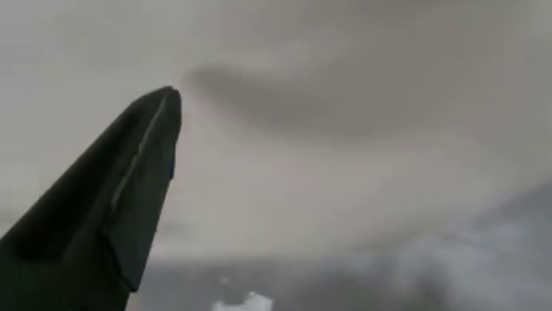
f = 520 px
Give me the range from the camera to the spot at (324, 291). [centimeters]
Roughly 80.3 centimeters.

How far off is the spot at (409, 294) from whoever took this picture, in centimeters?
Roughly 73.4 centimeters.

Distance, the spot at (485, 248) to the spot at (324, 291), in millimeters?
Roughly 251 millimeters.

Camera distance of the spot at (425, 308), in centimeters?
Roughly 71.9 centimeters.

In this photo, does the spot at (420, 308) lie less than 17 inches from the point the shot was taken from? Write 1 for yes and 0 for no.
0

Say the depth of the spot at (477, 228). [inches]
Roughly 27.4 inches.

